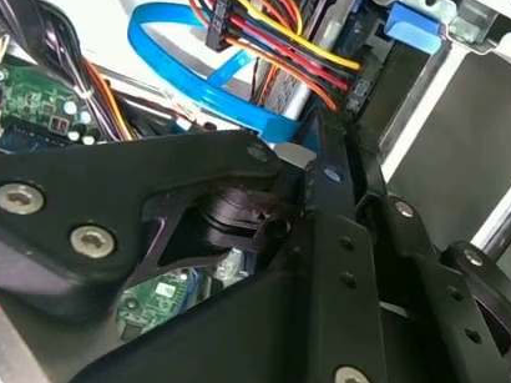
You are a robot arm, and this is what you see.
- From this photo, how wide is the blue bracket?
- 0.010 m.
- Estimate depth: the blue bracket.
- 0.149 m.
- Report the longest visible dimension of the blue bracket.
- 0.017 m.
